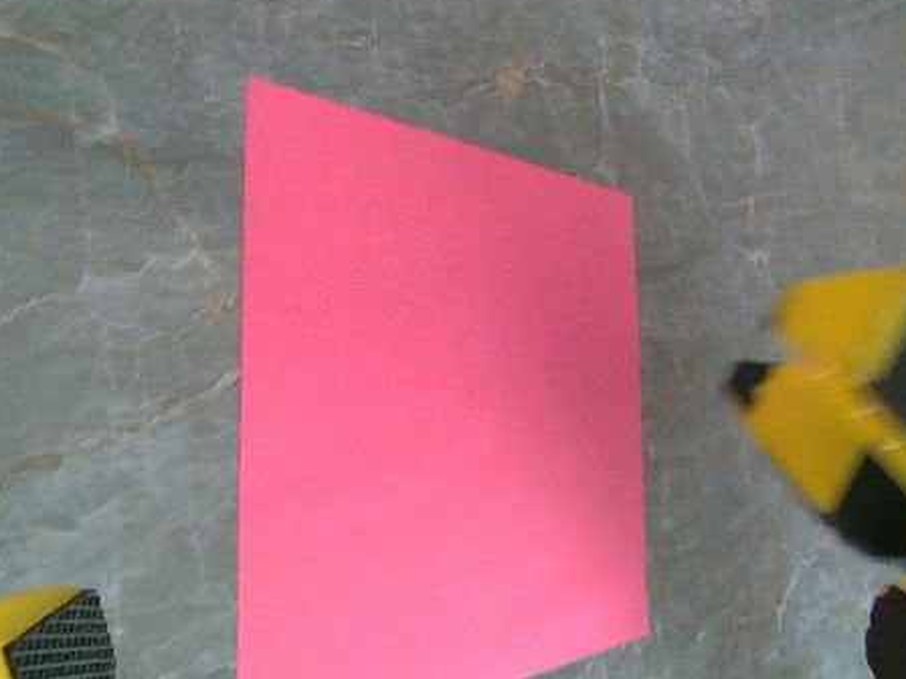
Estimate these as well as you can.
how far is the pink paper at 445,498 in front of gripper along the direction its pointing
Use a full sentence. Projected onto the approach axis, the distance from the fingertips to the pink paper at 445,498 comes to 14.3 cm.
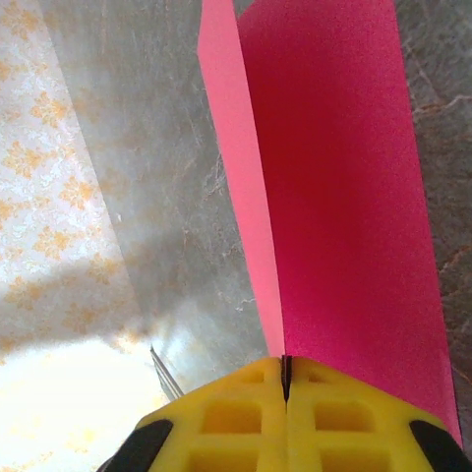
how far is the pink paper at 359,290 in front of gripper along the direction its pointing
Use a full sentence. Projected onto the approach axis, the distance from the fingertips to the pink paper at 359,290 comes to 1.6 cm.
